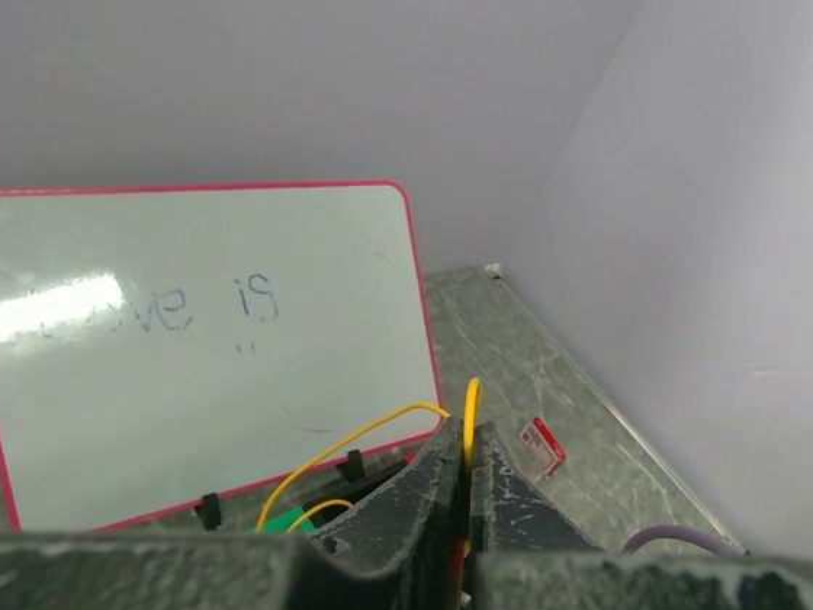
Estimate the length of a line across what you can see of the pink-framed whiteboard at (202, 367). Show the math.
Real size ≈ 29.5 cm
Edges: (171, 187), (224, 495)
Size in pixels = sqrt((224 - 171)^2 + (495 - 187)^2) = 313 px
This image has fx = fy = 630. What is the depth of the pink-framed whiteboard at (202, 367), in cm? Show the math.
Depth = focal length * real size / size in pixels = 630 * 29.5 / 313 = 59.4 cm
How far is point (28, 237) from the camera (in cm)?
51.6
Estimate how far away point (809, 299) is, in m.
0.794
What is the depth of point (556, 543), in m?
0.077
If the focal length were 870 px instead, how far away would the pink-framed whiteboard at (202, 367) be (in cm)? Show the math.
Depth = focal length * real size / size in pixels = 870 * 29.5 / 313 = 82.0 cm
